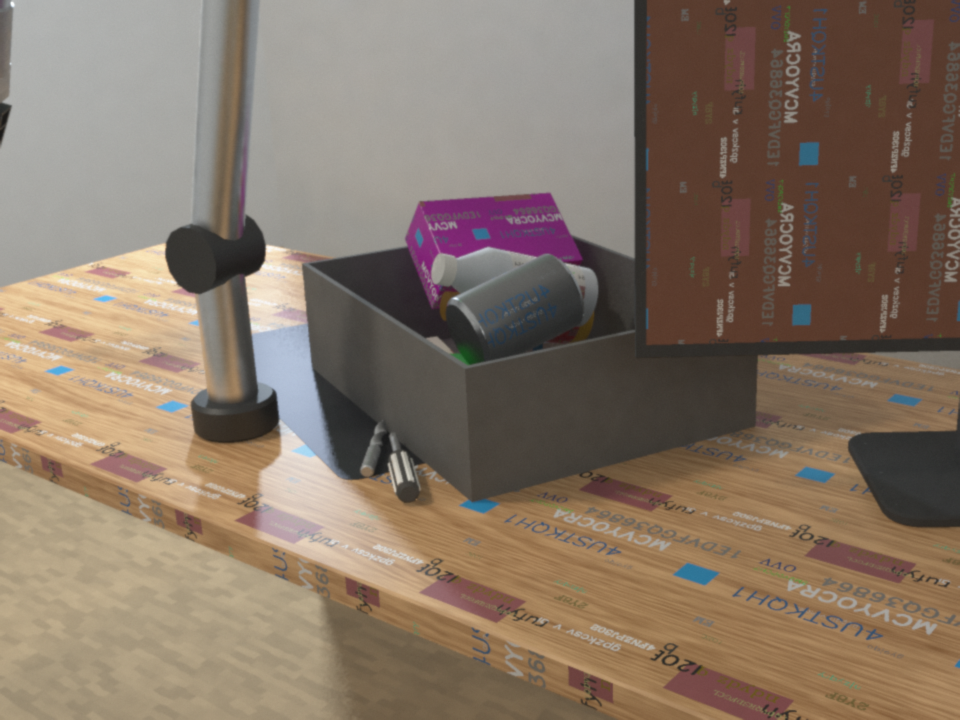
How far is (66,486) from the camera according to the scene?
115.9cm

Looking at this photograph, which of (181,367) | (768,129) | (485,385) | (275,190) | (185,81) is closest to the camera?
(768,129)

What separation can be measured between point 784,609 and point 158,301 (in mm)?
1054

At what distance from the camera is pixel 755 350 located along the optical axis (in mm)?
995

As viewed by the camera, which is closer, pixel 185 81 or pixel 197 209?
pixel 197 209

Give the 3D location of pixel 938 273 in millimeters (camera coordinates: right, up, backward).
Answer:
(362, 68, -964)

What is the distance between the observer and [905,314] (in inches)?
38.47

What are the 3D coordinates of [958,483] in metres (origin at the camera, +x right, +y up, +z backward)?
(0.392, -0.101, -1.000)

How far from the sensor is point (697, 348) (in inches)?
39.26

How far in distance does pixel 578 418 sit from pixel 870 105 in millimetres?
347

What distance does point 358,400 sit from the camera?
1244mm

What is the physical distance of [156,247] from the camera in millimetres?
1934

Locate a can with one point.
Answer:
(515,311)

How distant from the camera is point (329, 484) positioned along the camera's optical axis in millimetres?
1076

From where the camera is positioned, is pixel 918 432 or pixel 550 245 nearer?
pixel 918 432

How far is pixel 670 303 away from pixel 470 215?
1.231 feet

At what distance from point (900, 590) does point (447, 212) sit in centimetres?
63.1

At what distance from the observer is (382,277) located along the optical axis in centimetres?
137.1
